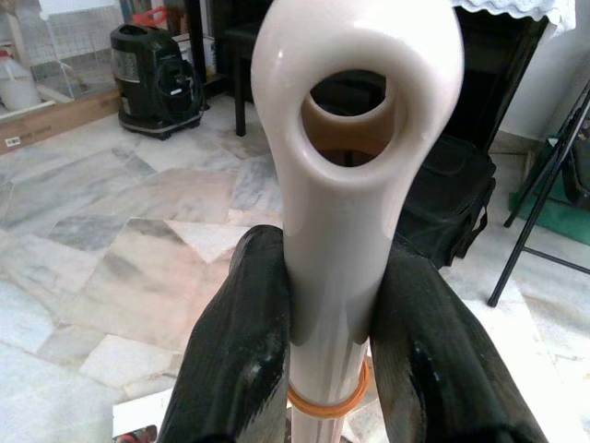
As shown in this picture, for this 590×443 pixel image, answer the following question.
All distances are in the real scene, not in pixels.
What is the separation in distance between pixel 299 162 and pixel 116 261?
111.6 centimetres

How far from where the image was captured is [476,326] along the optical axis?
6.3 centimetres

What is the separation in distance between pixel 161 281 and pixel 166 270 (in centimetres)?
3.9

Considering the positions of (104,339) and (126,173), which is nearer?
(104,339)

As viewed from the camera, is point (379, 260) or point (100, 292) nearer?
point (379, 260)

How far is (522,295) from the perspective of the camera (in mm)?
1095

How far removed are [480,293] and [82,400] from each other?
1.039 meters

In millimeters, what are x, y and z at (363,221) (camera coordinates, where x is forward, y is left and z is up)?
(63, -10, 0)

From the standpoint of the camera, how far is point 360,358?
0.096 meters

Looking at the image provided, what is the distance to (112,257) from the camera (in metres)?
1.049

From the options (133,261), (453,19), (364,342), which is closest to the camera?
(453,19)

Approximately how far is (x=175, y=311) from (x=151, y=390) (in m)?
0.200

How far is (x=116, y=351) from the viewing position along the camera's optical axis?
2.779ft

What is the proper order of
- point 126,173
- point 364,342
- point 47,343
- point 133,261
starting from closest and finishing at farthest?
1. point 364,342
2. point 47,343
3. point 133,261
4. point 126,173

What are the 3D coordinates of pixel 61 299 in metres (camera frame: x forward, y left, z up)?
(0.933, 0.612, -0.198)

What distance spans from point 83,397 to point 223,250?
0.495 metres

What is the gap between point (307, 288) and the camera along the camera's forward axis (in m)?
0.075

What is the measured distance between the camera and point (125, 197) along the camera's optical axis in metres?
1.252

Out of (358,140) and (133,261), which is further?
(133,261)

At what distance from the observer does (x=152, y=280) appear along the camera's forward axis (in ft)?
3.293

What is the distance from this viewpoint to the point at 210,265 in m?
1.062

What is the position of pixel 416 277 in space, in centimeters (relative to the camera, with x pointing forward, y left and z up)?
(7.4, -2.3, -1.1)
